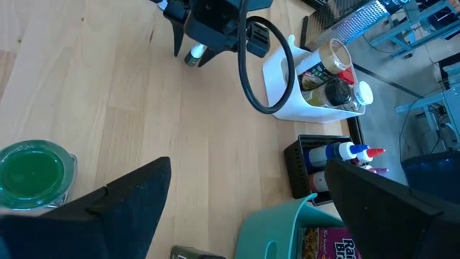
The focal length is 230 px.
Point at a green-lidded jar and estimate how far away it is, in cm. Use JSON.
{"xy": [32, 173], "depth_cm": 14.8}
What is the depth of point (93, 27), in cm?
30.8
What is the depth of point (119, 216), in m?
0.065
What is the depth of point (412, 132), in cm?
281.0
